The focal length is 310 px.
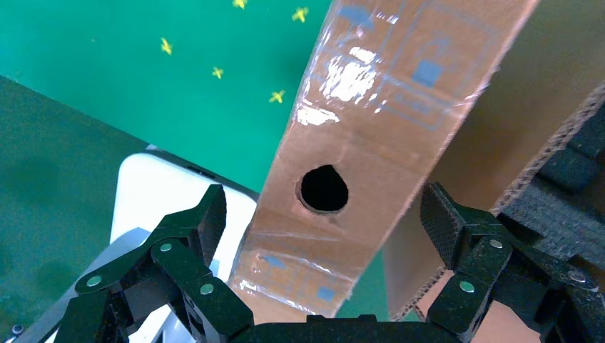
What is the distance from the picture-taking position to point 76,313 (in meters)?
0.074

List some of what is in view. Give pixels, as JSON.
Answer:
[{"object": "cardboard box", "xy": [378, 136]}]
